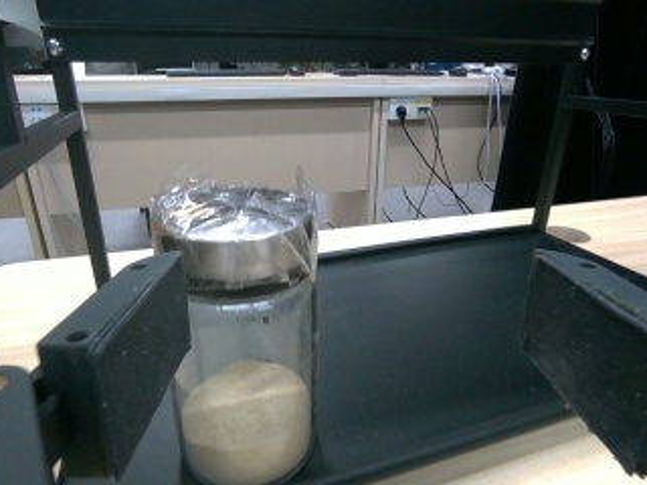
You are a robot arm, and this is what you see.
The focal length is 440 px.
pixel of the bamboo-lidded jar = No bamboo-lidded jar in this image
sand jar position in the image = [241, 344]
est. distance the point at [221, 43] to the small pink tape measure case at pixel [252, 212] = No small pink tape measure case in view
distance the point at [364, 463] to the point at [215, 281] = 0.103 meters
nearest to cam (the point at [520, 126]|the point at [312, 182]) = The point at [520, 126]
